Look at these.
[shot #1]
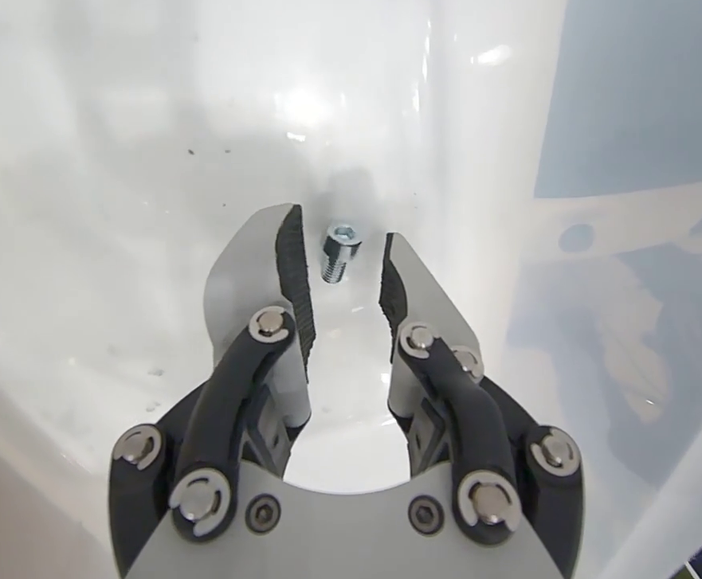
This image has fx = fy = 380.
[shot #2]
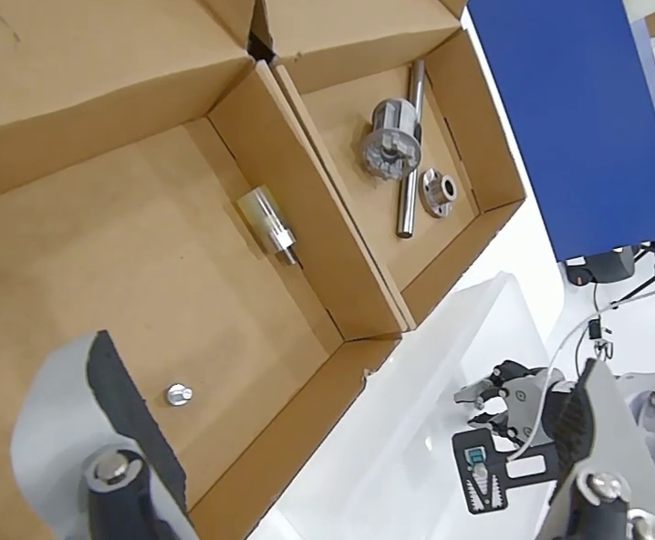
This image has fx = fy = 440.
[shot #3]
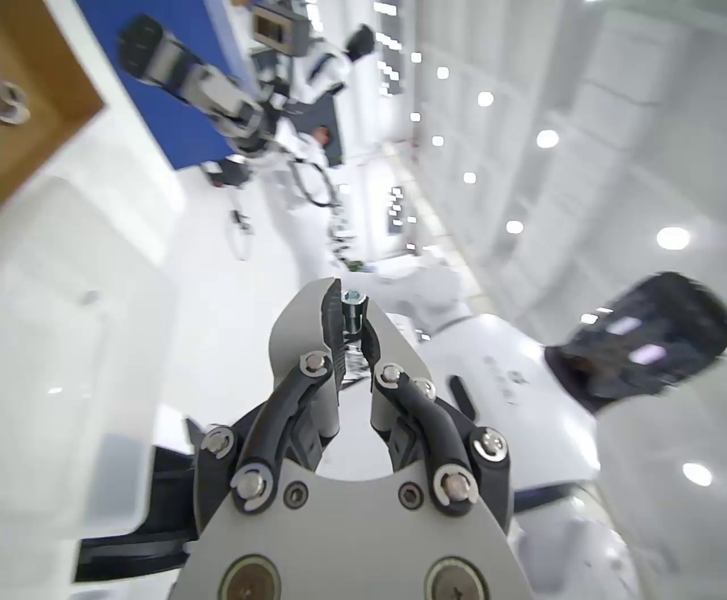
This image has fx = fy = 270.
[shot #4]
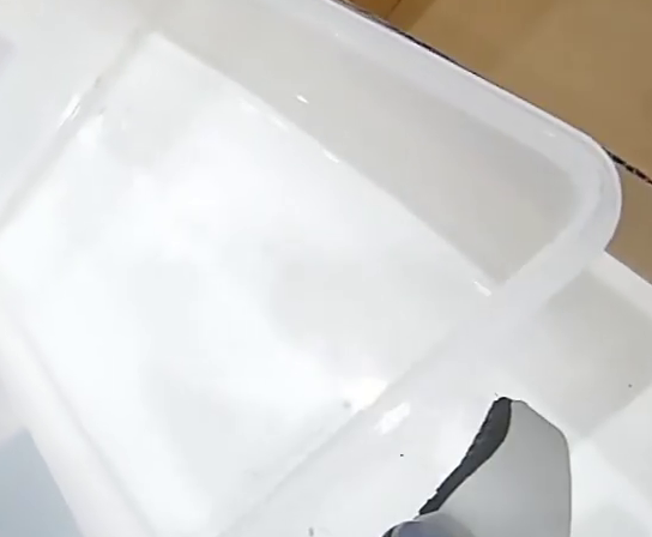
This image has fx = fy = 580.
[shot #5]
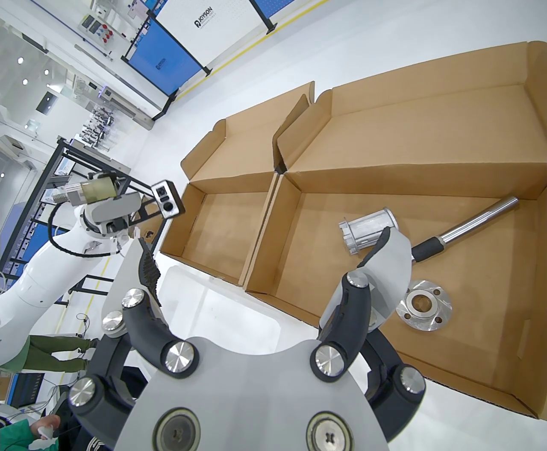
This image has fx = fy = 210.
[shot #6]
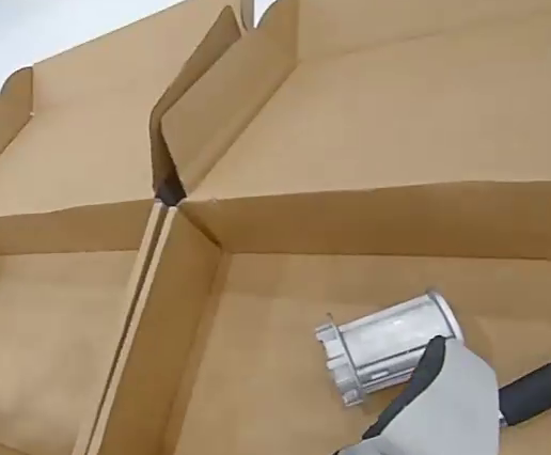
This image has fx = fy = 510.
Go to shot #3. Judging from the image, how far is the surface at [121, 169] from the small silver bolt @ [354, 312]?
0.576 m.
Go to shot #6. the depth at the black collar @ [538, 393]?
0.270 m.
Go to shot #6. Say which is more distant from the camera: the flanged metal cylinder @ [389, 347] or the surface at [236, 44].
The surface at [236, 44].
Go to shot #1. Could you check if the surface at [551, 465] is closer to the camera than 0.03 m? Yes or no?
No.
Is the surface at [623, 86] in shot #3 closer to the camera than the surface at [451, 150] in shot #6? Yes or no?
No.
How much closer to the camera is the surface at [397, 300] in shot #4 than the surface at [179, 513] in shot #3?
0.418 m.
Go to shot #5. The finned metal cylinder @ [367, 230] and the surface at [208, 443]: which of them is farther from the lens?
The finned metal cylinder @ [367, 230].
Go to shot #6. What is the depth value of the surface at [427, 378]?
0.093 m.
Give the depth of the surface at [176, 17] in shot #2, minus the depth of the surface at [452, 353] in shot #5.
0.078 m.
